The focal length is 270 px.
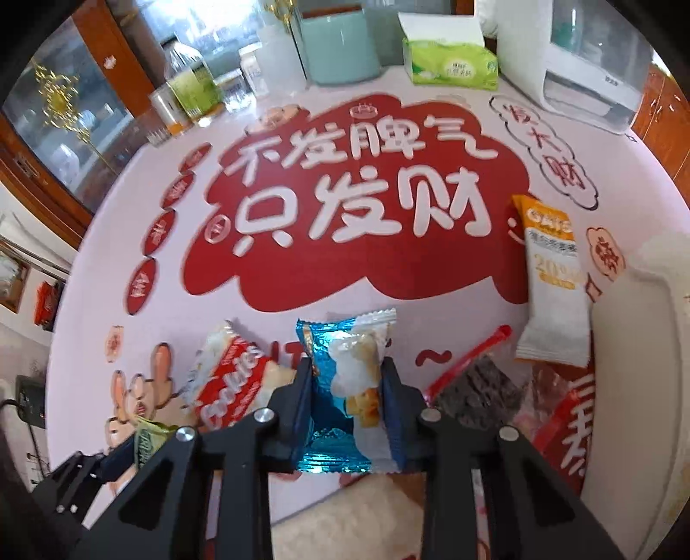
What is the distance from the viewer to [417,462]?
0.061 metres

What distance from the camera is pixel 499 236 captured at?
0.526 ft

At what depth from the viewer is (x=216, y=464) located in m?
0.060

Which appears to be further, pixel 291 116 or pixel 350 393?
pixel 291 116

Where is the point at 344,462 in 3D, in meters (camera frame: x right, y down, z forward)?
(-0.001, 0.062, 0.085)

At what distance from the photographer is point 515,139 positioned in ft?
0.656

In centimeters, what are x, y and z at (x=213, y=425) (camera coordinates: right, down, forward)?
(-7.7, 7.5, 12.7)

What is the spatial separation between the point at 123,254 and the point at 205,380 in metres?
0.238

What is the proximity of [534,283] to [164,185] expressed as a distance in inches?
16.44

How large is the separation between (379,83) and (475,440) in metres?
0.416

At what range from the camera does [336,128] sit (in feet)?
0.799

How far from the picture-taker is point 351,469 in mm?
84

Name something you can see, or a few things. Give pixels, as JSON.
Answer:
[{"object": "clear red-edged bag", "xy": [479, 383]}, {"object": "white tray", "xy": [638, 344]}]

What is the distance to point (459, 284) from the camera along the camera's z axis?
15.2 centimetres

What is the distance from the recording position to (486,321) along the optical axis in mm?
140

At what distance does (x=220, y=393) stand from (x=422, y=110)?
332mm

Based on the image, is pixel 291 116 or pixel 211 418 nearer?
pixel 211 418

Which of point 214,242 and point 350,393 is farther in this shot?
point 214,242
